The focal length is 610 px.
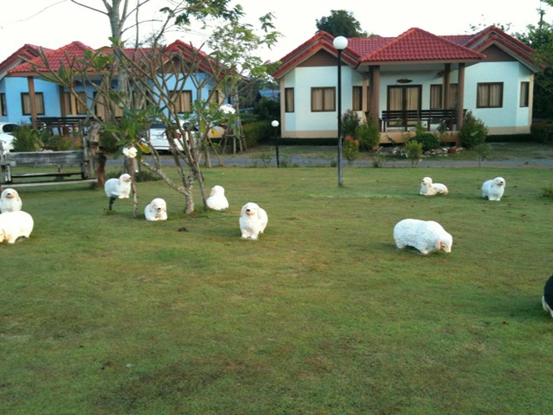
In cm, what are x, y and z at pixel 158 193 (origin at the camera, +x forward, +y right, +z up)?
(1282, -247, 29)

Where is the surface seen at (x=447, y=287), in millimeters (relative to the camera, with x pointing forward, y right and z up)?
(5809, 1629, -764)

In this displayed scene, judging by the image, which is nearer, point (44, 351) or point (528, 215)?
point (44, 351)

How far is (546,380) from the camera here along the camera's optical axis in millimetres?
3795

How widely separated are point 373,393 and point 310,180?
479 inches

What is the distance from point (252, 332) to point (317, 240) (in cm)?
349

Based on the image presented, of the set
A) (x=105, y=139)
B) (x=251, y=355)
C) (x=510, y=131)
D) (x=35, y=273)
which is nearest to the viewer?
(x=251, y=355)

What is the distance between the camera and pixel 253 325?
4.81 m

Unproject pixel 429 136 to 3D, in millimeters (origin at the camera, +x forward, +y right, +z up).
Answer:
(25095, 6283, 2917)

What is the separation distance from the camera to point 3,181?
13.2 meters

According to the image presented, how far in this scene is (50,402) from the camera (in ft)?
11.9

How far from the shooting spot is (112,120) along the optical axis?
390 inches

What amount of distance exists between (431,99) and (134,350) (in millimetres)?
28145

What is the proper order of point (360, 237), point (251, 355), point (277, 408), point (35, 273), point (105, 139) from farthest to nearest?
point (105, 139)
point (360, 237)
point (35, 273)
point (251, 355)
point (277, 408)

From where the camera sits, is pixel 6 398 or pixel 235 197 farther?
pixel 235 197

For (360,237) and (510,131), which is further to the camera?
(510,131)

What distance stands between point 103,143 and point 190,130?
17050 millimetres

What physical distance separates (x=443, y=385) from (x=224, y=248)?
4110mm

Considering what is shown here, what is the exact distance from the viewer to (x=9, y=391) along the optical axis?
376 cm

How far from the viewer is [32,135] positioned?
2121 centimetres

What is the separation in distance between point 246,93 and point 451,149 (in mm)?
11464

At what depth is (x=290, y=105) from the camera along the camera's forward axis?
30.7m

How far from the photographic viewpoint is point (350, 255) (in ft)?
23.4
